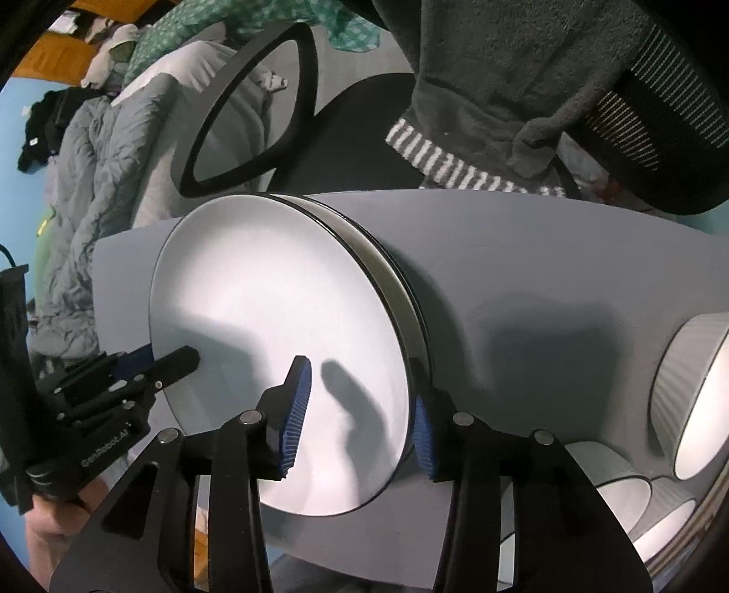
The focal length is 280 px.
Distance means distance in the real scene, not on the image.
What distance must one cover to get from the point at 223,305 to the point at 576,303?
199mm

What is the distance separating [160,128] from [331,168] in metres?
0.587

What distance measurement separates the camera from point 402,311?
0.347 feet

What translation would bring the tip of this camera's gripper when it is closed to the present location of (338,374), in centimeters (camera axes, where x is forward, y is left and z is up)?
(1.0, 0.9, -0.4)

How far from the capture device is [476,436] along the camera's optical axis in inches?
2.63

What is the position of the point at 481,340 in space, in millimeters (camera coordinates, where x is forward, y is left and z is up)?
(133, -66, -23)

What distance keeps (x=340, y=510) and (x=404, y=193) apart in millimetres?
164

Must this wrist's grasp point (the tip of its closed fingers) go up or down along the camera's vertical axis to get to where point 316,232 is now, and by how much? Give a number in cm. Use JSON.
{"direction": "up", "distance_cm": 6.2}

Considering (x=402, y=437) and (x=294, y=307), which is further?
(x=294, y=307)

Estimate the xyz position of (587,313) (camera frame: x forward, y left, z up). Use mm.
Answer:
(111, -124, -10)

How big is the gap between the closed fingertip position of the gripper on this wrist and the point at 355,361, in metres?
0.005

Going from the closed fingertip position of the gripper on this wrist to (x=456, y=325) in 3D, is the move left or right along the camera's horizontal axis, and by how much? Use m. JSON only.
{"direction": "right", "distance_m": 0.051}

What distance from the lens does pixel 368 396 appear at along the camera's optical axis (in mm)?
128

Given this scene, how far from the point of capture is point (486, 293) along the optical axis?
0.129 metres

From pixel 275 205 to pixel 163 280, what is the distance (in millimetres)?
91

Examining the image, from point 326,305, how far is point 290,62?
48.93 inches

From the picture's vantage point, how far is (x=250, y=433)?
6.8 centimetres

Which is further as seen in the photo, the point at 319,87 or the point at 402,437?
the point at 319,87

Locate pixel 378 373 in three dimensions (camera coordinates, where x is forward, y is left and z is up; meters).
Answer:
(0.121, -0.011, -0.035)

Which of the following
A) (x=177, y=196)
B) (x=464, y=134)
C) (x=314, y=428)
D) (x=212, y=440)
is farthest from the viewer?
(x=177, y=196)

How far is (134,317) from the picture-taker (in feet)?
0.798

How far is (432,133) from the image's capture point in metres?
0.309

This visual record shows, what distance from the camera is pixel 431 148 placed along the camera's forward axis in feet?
1.033

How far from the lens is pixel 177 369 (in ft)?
0.468

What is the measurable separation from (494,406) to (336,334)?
0.319 feet

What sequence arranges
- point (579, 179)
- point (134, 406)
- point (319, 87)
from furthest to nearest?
point (319, 87) → point (579, 179) → point (134, 406)

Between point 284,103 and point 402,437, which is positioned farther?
point 284,103
